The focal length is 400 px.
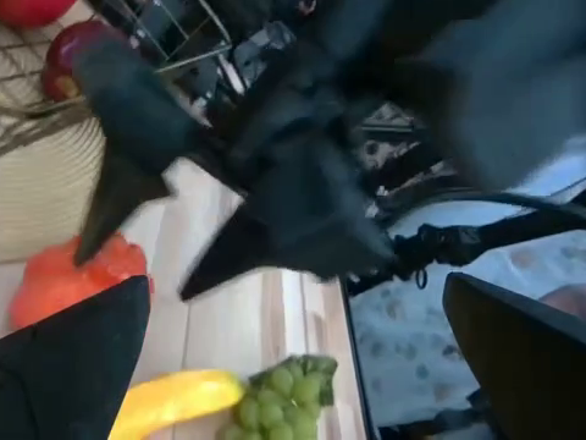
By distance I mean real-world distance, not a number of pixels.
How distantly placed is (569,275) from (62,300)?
202.0cm

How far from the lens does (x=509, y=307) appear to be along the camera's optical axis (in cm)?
8.6

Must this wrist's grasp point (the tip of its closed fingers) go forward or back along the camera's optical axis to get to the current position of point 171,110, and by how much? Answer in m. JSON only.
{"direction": "forward", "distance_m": 0.034}

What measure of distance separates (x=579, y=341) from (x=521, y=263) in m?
2.097

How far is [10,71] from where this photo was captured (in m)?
0.300

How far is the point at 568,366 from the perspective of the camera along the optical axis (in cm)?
7.2

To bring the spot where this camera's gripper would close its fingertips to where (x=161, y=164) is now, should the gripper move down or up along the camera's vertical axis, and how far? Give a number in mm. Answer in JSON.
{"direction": "up", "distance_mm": 42}

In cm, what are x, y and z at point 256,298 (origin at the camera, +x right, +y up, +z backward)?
(-4.0, -8.5, -42.5)

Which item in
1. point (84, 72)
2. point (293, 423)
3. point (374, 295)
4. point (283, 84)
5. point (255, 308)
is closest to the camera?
point (84, 72)

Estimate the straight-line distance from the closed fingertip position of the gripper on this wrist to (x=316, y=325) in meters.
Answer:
0.406

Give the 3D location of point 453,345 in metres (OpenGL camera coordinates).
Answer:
(0.743, -0.586, -1.898)

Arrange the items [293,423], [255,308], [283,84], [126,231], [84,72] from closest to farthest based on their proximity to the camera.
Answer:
[84,72]
[283,84]
[293,423]
[126,231]
[255,308]

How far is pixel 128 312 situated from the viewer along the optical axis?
0.089 metres

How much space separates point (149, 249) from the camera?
0.334 metres

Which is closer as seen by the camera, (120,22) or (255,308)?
(255,308)

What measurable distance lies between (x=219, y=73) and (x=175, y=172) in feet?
0.679

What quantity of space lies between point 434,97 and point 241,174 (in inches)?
3.48

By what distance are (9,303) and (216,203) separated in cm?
25.6

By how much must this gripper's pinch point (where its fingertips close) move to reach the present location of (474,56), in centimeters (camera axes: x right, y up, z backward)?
(5.3, 6.9, -1.3)

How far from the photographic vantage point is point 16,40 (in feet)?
1.049

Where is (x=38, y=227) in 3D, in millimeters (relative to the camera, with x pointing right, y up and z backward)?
(-176, -6, -258)

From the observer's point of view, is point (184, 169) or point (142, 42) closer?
point (184, 169)

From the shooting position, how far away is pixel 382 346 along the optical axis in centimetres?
212.0

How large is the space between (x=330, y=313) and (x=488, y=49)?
18.21 inches

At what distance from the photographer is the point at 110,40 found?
0.148 metres

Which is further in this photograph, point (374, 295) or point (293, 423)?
point (374, 295)

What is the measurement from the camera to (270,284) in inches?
18.19
